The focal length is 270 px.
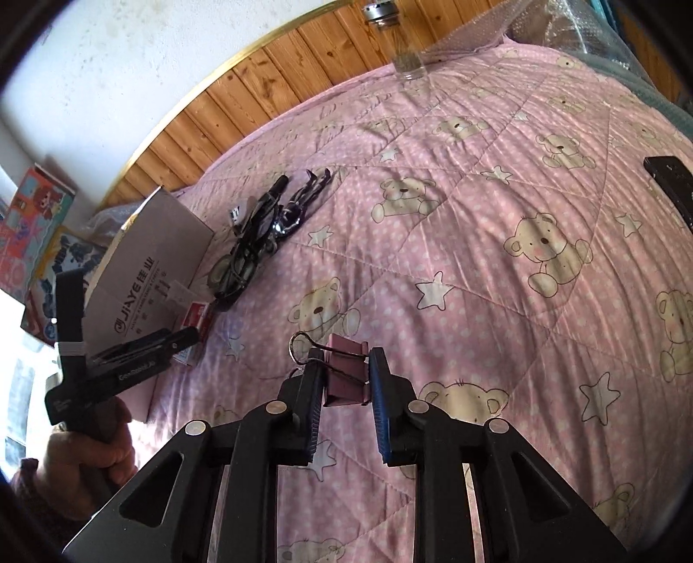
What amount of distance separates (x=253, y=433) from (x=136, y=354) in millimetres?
165

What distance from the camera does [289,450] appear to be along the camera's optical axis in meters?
0.061

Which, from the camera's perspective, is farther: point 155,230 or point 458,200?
point 155,230

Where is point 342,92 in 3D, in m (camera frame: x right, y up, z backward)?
(-0.002, 0.458, -0.505)

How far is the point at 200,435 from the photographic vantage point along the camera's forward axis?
2.27 inches

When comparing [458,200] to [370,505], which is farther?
[458,200]

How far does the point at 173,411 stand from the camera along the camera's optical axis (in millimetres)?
224

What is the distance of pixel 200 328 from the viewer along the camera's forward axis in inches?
9.92

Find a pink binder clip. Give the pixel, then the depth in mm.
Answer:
(344, 372), 111 mm

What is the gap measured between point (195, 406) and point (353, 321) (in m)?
0.177

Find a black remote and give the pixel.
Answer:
(671, 186)

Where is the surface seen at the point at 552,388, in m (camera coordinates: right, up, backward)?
(0.109, -0.053, -0.099)

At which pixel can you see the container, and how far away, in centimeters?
(143, 259), 26.2 centimeters

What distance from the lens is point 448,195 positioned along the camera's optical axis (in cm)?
20.0

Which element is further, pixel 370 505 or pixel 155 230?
pixel 155 230

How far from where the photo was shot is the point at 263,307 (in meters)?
0.235

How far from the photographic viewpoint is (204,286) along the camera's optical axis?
12.30 inches

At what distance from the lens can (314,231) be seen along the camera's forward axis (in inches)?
10.12

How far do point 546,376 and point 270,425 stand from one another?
5.24 inches

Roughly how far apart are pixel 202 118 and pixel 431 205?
2.237 feet
